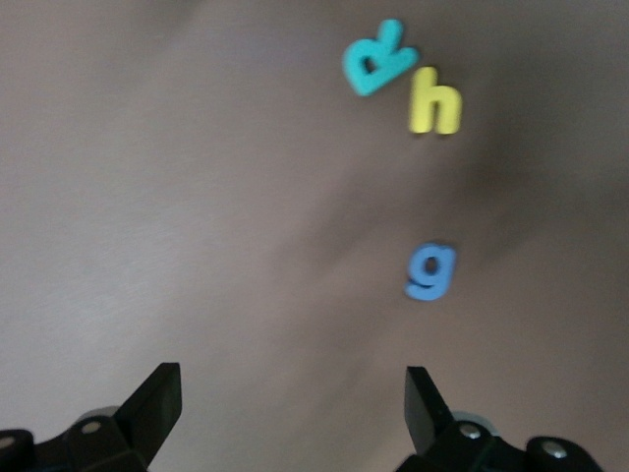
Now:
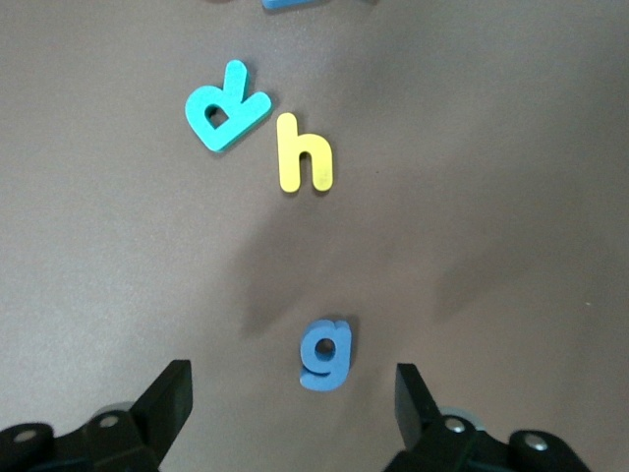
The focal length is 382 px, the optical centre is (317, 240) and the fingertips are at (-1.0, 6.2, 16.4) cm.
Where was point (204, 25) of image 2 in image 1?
out of view
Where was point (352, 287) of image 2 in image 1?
[459, 217]
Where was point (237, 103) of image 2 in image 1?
[387, 55]
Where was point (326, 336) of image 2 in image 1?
[433, 255]
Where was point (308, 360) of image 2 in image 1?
[415, 274]
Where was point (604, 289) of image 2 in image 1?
out of view
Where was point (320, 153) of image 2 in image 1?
[450, 103]
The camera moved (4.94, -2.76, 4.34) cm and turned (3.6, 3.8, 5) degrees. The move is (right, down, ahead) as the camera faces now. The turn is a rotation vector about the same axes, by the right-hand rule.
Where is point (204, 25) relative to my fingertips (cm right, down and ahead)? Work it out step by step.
In image 1: out of view, so can't triangulate
Estimated depth ≈ 16.0 cm
Right of the camera = (x - centre x) · depth / focal length = (204 - 317) · 16.0 / 382 = -4.7 cm
Down from the camera = (y - centre y) · depth / focal length = (25 - 240) · 16.0 / 382 = -9.0 cm
From the fingertips = (right, down, depth) - fingertips = (-4.7, -9.0, 16.0) - (-1.0, 6.2, 16.4) = (-3.7, -15.2, -0.4) cm
If I closed now, would that point be between the fingertips? no
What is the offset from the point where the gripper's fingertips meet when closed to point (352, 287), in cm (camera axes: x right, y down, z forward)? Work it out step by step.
In image 1: (459, 217)
Lens distortion: small
With the camera's turn undone = (459, 217) rotated by (-3.6, -3.8, -5) degrees = (429, 230)
Shift in x = 429 - 352 = 77 px
Pixels from centre = 429 - 317 = 112 px
Depth = (focal length · move right - pixels from centre · move ahead) / shift = (382 · 4.94 - 112 · 4.34) / 77 = (1887.08 - 486.08) / 77 = 1401 / 77 = 18.2 cm
Right of the camera = (x - centre x) · depth / focal length = (352 - 317) · 18.2 / 382 = 1.7 cm
Down from the camera = (y - centre y) · depth / focal length = (287 - 240) · 18.2 / 382 = 2.2 cm
From the fingertips = (right, down, depth) - fingertips = (1.7, 2.2, 18.2) - (-1.0, 6.2, 16.4) = (2.7, -4.0, 1.8) cm
If I closed now, would that point be between the fingertips? no
